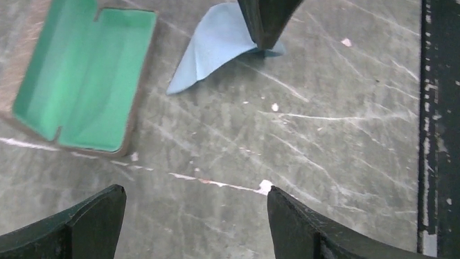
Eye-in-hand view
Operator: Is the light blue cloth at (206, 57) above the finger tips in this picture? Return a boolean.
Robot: true
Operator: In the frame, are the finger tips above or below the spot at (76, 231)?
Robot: above
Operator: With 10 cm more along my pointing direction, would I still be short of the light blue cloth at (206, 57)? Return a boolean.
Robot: true
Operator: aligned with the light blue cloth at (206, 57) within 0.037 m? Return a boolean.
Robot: true
